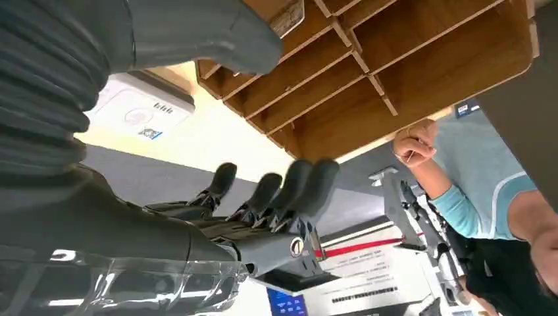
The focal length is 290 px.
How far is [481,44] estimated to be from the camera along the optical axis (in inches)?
8.59

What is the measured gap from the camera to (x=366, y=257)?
16.486 feet

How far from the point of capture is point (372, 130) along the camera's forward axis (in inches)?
9.90

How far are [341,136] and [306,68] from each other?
3.16 inches

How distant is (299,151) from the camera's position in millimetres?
290

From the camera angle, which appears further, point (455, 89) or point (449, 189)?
point (449, 189)

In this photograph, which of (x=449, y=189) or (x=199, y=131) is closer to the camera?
(x=199, y=131)

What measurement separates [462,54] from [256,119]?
175mm

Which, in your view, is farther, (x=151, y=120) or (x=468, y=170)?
(x=468, y=170)

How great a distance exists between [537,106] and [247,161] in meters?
0.44

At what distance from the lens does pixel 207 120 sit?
1.332ft

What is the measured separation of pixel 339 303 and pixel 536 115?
5261mm

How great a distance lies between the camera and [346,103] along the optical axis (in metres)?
0.27

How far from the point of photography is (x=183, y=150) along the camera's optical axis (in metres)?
0.47

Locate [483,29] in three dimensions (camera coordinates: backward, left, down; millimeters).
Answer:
(-219, -159, -101)

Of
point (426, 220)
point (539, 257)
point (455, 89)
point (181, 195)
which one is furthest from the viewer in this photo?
point (181, 195)

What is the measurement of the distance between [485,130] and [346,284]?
4.73 m

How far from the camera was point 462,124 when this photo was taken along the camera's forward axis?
0.85m

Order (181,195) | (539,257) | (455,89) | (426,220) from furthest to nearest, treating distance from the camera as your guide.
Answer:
1. (181,195)
2. (426,220)
3. (539,257)
4. (455,89)

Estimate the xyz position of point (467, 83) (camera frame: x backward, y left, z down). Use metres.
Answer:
(-0.217, -0.145, -0.059)

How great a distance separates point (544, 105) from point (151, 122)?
403 millimetres

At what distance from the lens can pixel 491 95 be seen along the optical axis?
0.28 m

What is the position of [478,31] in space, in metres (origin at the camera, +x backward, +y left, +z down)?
(-0.221, -0.156, -0.101)
